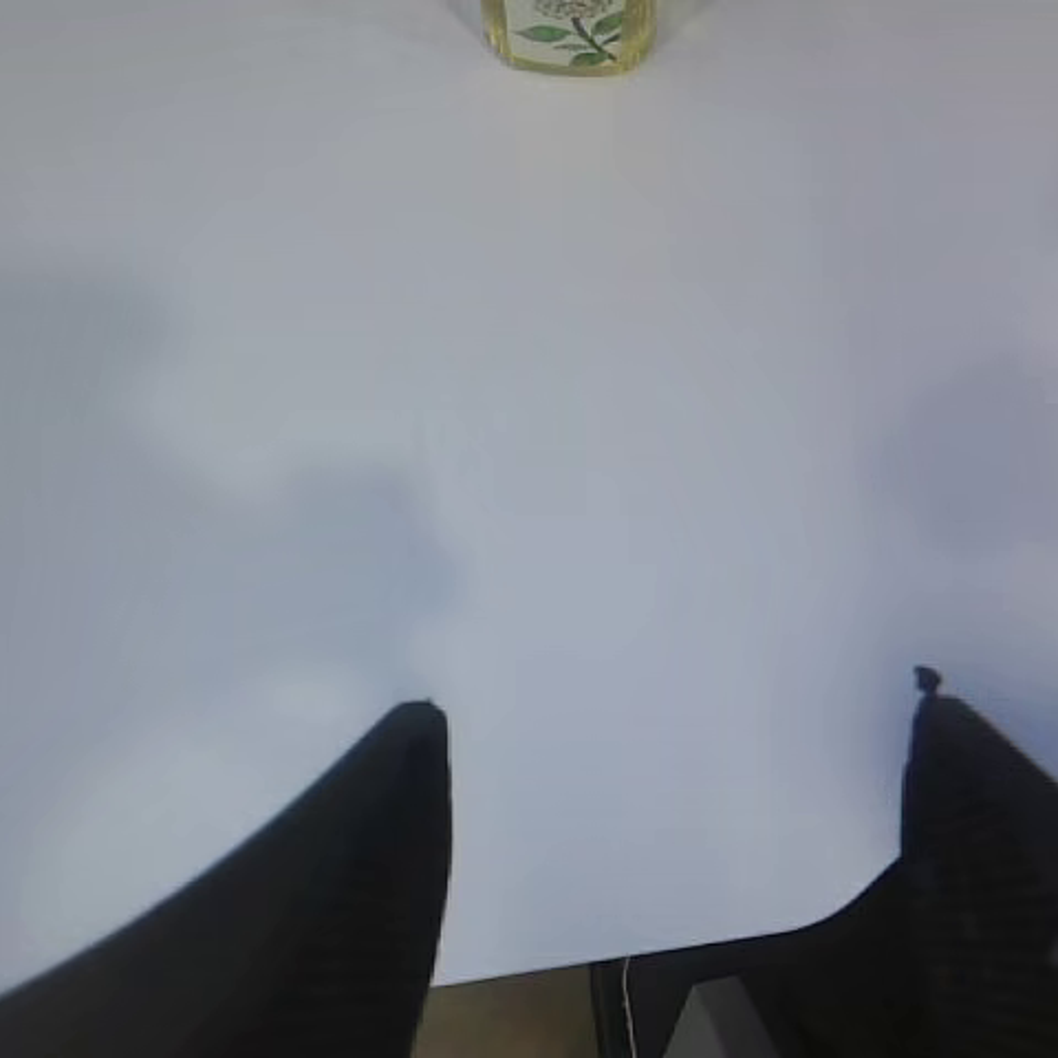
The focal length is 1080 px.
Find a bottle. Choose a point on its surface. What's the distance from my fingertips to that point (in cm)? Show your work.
Where the fingertips would meet: at (679, 778), depth ≈ 12.0 cm
Bottle: at (585, 38), depth ≈ 37.0 cm
Forward = object depth − fingertip depth = 37.0 − 12.0 = 25.0 cm
Right of the fingertips ≈ -2.7 cm
Down from the fingertips ≈ -18.6 cm
Straight-line distance = √(forward² + right² + down²) = √(25.0² + (-2.7)² + (-18.6)²) = 31.3 cm
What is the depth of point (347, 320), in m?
0.371
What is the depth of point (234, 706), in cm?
34.6
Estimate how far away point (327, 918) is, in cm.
8.1
